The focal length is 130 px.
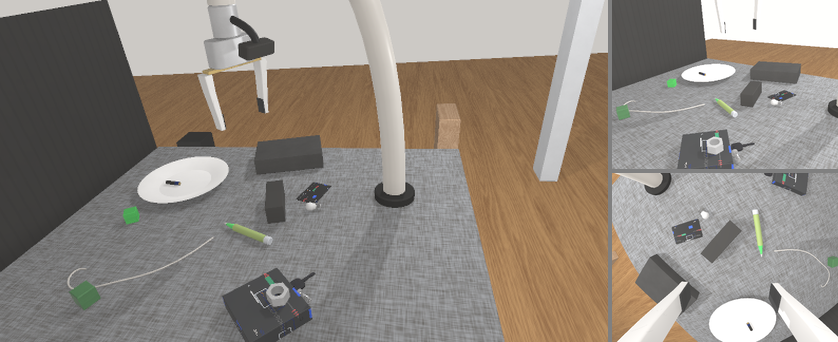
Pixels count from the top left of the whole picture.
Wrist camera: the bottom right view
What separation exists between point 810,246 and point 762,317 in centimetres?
30.1

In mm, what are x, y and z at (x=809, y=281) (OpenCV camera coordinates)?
(305, 90, 388)

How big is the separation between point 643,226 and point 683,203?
0.156 meters

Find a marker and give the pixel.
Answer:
(758, 230)

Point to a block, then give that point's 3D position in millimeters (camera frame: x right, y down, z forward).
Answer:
(720, 241), at (-10, -39, 315)

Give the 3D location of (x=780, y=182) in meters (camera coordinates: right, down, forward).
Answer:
(0.150, -0.205, 0.284)

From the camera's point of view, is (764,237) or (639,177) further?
(764,237)

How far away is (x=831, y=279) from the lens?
0.387 m

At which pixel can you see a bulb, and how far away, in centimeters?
[703, 214], 32.1 centimeters

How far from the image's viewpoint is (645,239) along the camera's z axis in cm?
35.8

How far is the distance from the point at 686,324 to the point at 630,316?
1.773 m

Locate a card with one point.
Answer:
[687,231]

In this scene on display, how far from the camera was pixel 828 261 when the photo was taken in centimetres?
36.5

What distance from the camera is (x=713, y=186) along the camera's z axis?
12.54 inches

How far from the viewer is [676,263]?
375 millimetres

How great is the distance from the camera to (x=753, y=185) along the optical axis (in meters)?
0.315

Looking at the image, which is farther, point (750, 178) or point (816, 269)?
point (816, 269)

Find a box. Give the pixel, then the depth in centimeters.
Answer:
(661, 280), 34.2 centimeters

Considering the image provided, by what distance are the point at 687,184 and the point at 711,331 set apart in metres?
0.496

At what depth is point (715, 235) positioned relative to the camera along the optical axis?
1.159 feet

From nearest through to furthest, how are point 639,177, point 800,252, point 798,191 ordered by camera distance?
1. point 639,177
2. point 798,191
3. point 800,252

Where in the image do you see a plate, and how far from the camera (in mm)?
(737, 319), 421 mm

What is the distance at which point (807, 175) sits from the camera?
0.892 ft
